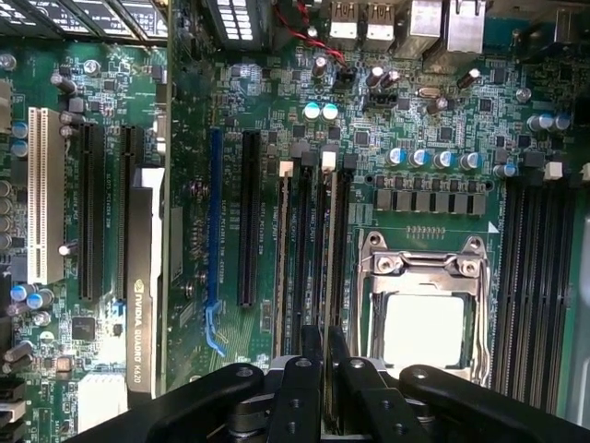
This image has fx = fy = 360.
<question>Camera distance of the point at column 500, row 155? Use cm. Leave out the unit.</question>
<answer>19.5</answer>
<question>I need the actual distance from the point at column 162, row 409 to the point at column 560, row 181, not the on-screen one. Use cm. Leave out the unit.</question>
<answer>20.4</answer>
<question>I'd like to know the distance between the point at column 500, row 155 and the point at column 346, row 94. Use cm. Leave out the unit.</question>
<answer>9.0</answer>
